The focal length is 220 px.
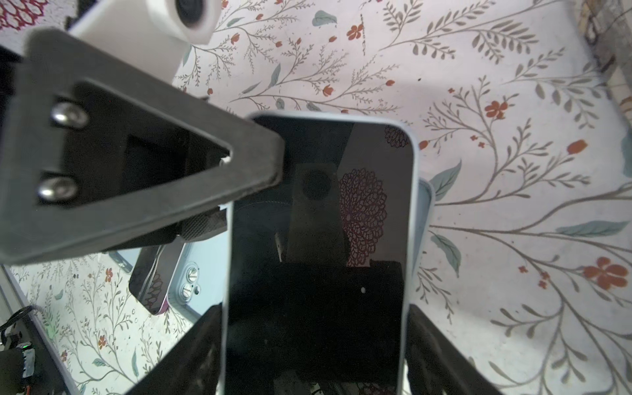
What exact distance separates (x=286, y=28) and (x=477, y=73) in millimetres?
207

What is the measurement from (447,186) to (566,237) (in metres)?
0.07

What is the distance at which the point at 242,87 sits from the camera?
273 mm

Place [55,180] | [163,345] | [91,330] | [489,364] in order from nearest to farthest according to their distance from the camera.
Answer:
[55,180] < [489,364] < [163,345] < [91,330]

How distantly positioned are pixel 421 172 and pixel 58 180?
18.9cm

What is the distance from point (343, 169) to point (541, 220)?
0.14 meters

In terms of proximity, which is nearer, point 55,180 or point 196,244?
point 55,180

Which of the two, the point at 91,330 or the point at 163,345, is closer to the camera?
the point at 163,345

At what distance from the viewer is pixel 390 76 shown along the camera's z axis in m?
0.20

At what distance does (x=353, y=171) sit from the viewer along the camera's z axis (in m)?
0.09

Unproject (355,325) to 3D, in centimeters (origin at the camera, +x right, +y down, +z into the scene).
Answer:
(1.6, 4.7, 8.5)

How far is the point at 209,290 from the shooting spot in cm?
22.9

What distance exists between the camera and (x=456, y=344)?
141 mm

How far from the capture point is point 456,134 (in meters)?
0.17

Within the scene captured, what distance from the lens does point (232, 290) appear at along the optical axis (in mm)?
85

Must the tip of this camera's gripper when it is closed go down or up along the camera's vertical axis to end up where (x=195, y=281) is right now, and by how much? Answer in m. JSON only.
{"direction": "down", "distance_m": 0.039}

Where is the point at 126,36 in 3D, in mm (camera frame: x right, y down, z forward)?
(-62, -48, 72)

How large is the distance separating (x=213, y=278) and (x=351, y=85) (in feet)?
0.75

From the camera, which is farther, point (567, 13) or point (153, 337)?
point (153, 337)

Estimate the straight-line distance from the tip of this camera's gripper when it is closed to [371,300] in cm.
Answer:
2.7

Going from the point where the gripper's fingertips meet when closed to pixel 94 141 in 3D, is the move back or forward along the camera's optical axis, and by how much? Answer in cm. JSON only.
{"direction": "back", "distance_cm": 3.0}

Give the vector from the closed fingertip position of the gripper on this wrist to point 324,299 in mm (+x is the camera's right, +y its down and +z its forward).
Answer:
(4, -13, -10)

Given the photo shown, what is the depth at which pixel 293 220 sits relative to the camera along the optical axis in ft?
0.28

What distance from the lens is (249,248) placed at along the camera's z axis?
0.278ft

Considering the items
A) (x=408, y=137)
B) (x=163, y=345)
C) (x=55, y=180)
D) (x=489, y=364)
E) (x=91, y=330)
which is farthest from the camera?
(x=91, y=330)

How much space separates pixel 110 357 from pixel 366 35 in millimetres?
457

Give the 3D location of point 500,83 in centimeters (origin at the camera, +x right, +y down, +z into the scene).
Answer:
(13.6, -7.4, 16.0)
